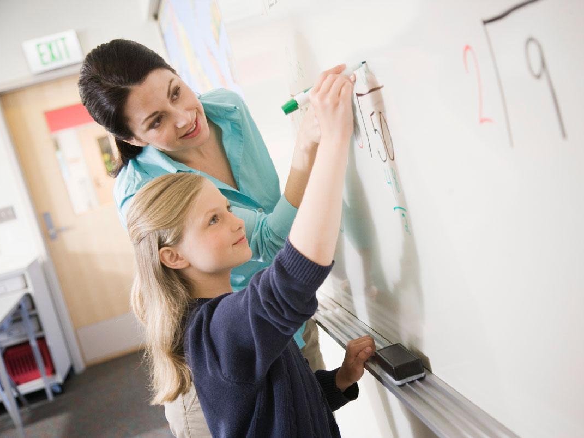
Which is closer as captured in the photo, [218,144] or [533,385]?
[533,385]

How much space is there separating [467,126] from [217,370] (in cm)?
45

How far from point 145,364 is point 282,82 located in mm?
3254

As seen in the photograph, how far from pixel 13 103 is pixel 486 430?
162 inches

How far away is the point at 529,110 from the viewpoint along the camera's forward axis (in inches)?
16.0

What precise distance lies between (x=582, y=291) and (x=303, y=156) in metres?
0.51

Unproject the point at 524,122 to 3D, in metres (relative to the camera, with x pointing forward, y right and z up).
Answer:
(0.42, 0.19, 0.08)

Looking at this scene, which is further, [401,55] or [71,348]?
[71,348]

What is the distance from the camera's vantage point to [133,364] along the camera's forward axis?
3824 mm

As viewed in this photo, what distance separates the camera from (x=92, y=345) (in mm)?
4027

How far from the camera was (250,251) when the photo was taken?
842 millimetres

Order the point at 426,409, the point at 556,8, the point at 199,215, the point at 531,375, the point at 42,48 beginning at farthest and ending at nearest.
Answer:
the point at 42,48
the point at 199,215
the point at 426,409
the point at 531,375
the point at 556,8

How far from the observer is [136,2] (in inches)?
145

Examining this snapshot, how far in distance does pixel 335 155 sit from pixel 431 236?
0.53 ft

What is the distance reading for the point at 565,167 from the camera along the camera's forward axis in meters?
0.39

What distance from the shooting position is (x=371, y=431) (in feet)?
3.44

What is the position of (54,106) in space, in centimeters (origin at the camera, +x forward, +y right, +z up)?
(384, -180, 86)

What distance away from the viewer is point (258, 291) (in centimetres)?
62

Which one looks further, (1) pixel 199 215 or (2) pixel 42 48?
(2) pixel 42 48

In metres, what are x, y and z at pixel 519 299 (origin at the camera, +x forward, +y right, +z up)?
(0.49, 0.22, -0.08)

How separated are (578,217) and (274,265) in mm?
332

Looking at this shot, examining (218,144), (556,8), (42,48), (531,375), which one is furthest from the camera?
(42,48)

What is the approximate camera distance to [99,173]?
3.89 meters
